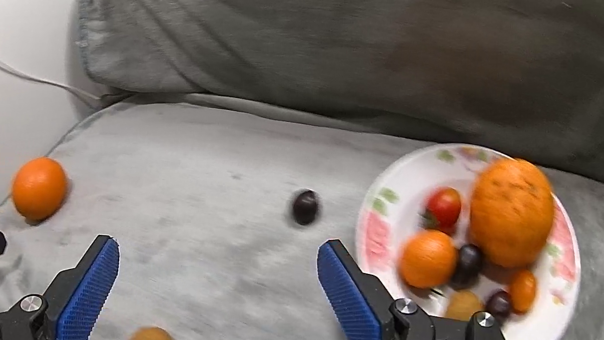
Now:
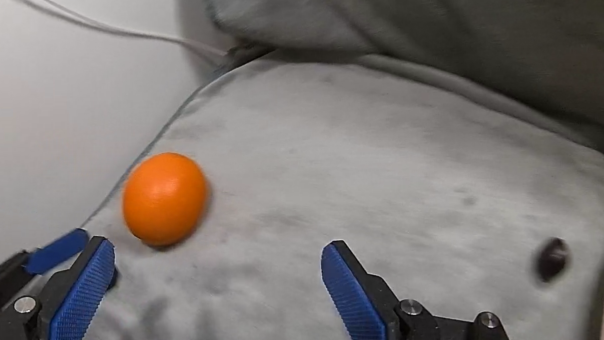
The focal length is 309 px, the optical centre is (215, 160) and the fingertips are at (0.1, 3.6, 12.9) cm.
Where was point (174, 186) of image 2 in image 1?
[44, 176]
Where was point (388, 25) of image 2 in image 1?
[198, 70]
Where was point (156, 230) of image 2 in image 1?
[31, 205]
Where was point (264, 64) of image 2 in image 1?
[123, 105]
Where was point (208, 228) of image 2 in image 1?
[66, 208]
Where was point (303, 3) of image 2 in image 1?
[147, 59]
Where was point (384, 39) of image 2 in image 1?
[197, 80]
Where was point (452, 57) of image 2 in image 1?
[245, 87]
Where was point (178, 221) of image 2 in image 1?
[46, 201]
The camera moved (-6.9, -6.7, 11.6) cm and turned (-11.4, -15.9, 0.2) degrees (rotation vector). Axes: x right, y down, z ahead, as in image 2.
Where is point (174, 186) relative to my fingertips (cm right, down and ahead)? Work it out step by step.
Same point in image 1: (44, 176)
Lens distortion: large, but it has little effect on this depth
Without the rotation = (44, 176) rotated by (11.4, 15.9, -0.2) degrees = (142, 116)
Shift in y = 116 - 186 = -70 px
Pixels from centre = 116 - 160 = -44 px
Depth = (focal length * move down - pixels from centre * move ahead) / shift = (309 * (-6.7) - (-44) * 11.6) / (-70) = (-2070.3 - (-510.4)) / (-70) = -1559.9 / (-70) = 22.3 cm
Right of the camera = (x - centre x) * depth / focal length = (174 - 215) * 22.3 / 309 = -3.0 cm
Down from the camera = (y - centre y) * depth / focal length = (186 - 160) * 22.3 / 309 = 1.9 cm
Offset = (right, down, depth) - fingertips = (-3.0, 1.9, 22.3) - (0.1, 3.6, 12.9) = (-3.1, -1.7, 9.4) cm
Would the fingertips close on that exact spot? no
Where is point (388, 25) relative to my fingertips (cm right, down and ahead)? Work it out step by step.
Same point in image 1: (198, 70)
Lens distortion: too large to triangulate
Depth ≈ 21.3 cm
Right of the camera ≈ 14.6 cm
Down from the camera ≈ -11.4 cm
Offset = (right, down, depth) - fingertips = (14.6, -11.4, 21.3) - (0.1, 3.6, 12.9) = (14.5, -15.0, 8.4) cm
Would the fingertips close on that exact spot? no
